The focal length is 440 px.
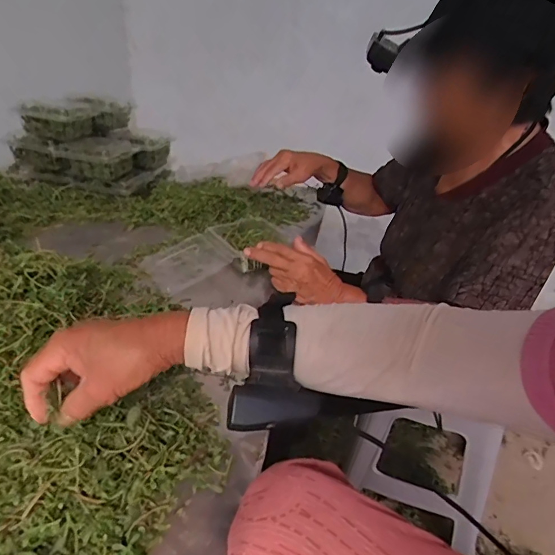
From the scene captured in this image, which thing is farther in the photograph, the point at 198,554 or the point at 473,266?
the point at 473,266

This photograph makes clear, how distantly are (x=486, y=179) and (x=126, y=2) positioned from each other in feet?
5.233

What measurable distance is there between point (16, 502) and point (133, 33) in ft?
5.886

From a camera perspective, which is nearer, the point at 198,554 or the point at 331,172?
the point at 198,554

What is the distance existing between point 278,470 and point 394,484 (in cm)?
86.3

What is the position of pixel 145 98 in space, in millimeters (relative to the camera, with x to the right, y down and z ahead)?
(-555, -756, 1883)

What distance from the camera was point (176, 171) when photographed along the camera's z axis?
1.184 metres

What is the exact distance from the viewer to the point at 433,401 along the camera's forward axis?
1.079 feet

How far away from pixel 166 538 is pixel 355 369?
0.201 metres

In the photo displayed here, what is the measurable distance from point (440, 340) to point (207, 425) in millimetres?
249

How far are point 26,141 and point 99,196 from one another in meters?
0.185

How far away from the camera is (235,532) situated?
12.36 inches

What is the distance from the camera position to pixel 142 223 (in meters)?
0.894

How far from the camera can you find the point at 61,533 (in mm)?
342

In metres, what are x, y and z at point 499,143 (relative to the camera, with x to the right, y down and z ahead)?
(0.375, -0.225, 0.738)

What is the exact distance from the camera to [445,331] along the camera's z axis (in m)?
0.318

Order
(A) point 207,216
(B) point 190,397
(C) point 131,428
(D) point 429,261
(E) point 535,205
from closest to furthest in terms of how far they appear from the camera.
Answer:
(C) point 131,428, (B) point 190,397, (E) point 535,205, (D) point 429,261, (A) point 207,216

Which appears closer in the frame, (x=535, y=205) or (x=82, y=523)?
(x=82, y=523)

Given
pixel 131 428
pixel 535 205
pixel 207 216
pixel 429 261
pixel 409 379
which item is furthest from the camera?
pixel 207 216

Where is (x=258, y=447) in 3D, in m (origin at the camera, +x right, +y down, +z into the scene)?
(-0.019, 0.170, 0.434)

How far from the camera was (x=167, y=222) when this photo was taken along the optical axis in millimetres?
889

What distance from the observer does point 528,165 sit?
64.7 centimetres

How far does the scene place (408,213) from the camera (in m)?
0.855
